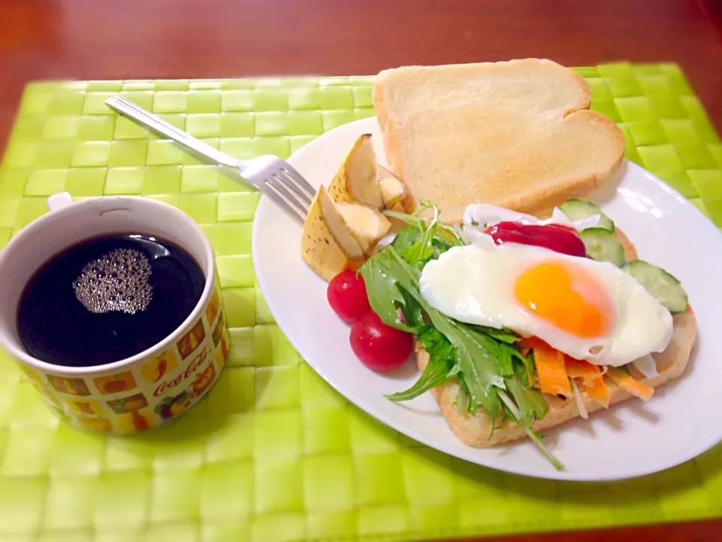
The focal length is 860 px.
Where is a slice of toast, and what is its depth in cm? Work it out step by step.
Pixel: (559, 405)
Opposite edges: (451, 427), (695, 337)
Size in the image = √((695 - 451)² + (427 - 337)²) = 260 px
True size ≈ 10.9 cm
Distance from the camera = focal length × true size / size in the image = 860 × 10.9 / 260 = 36.1 cm
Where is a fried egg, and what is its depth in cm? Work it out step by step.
Pixel: (548, 301)
Opposite edges: (424, 267), (670, 330)
Size in the image = √((670 - 424)² + (330 - 267)²) = 254 px
True size ≈ 11.0 cm
Distance from the camera = focal length × true size / size in the image = 860 × 11.0 / 254 = 37.2 cm
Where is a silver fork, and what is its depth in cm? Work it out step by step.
Pixel: (250, 169)
Opposite edges: (108, 98), (310, 201)
Size in the image = √((310 - 108)² + (201 - 98)²) = 227 px
True size ≈ 11.5 cm
Distance from the camera = focal length × true size / size in the image = 860 × 11.5 / 227 = 43.6 cm
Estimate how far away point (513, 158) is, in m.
0.472
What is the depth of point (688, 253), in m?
0.421
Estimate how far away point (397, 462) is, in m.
0.369
